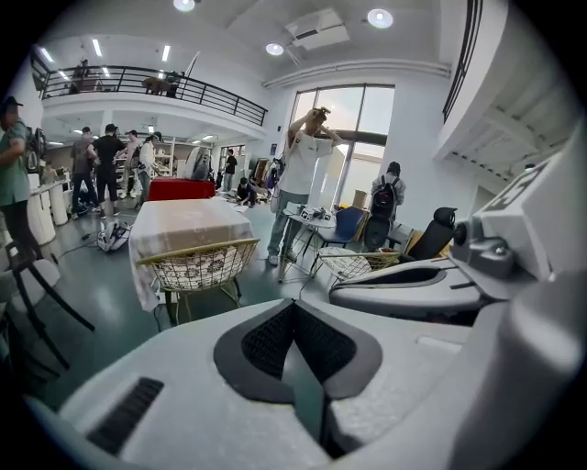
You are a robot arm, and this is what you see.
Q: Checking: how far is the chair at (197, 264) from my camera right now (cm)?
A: about 61.9 centimeters
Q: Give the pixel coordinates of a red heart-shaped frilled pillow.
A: The camera can't see the red heart-shaped frilled pillow from here.
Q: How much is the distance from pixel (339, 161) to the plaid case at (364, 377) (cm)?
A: This photo doesn't show any plaid case.
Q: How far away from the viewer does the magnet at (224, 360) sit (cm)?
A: I can't spot any magnet.
